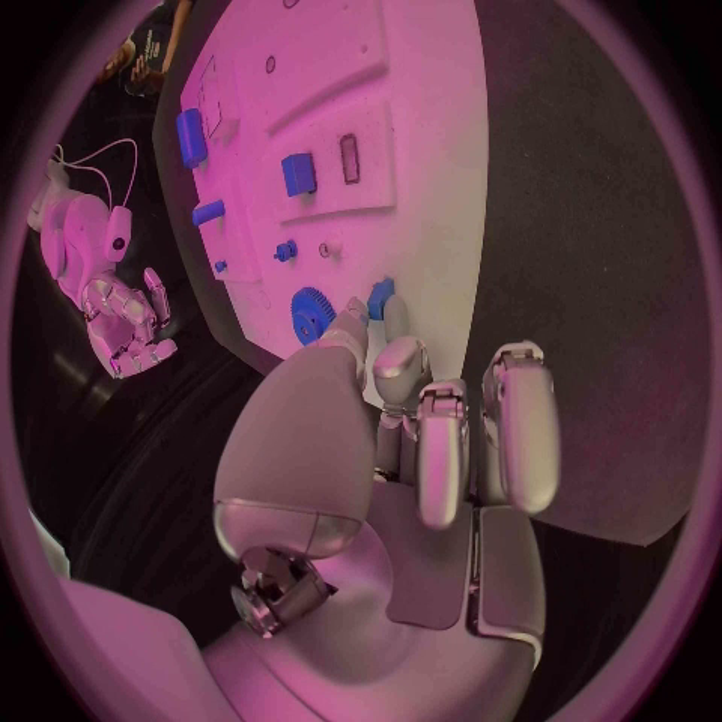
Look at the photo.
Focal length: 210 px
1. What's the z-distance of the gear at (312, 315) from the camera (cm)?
20.2 centimetres.
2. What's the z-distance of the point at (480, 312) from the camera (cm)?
13.1 centimetres.
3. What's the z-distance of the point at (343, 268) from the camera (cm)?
17.2 centimetres.
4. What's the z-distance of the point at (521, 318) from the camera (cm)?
11.6 centimetres.
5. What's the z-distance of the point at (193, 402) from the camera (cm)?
68.8 centimetres.
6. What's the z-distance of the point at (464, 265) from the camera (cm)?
12.0 centimetres.
